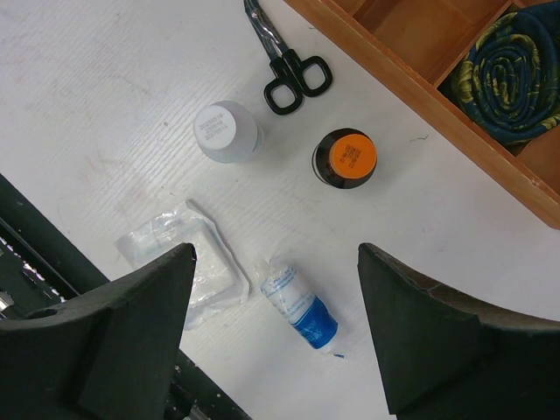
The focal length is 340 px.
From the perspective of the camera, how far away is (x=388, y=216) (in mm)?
317

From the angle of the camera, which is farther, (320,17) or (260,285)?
(260,285)

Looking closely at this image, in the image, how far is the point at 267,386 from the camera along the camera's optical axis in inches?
13.37

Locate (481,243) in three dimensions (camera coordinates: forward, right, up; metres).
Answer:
(0.316, 0.188, -0.030)

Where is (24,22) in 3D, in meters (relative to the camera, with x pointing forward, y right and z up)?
(0.315, -0.238, 0.175)

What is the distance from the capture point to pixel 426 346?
0.082m

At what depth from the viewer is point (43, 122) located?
32.4cm

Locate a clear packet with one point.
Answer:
(213, 270)

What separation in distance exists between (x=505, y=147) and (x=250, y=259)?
235 millimetres

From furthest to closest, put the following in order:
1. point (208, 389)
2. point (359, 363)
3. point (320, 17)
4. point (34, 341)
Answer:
point (208, 389) → point (359, 363) → point (320, 17) → point (34, 341)

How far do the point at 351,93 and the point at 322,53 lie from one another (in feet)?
0.143

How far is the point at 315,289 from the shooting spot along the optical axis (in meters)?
0.327

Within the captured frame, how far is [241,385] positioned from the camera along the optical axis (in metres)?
0.341

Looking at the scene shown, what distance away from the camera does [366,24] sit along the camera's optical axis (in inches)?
11.70

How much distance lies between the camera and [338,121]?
1.019 ft

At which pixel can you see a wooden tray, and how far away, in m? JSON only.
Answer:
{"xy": [438, 105], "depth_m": 0.263}

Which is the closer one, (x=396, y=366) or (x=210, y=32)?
(x=396, y=366)

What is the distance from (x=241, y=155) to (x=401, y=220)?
16.2cm

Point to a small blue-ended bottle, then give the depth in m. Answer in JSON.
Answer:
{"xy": [302, 306], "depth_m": 0.300}

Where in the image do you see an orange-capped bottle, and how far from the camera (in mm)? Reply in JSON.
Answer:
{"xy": [346, 158], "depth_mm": 220}

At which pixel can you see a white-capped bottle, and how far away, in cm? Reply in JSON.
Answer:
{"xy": [225, 130], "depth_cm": 21.9}

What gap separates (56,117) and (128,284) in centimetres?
30.4
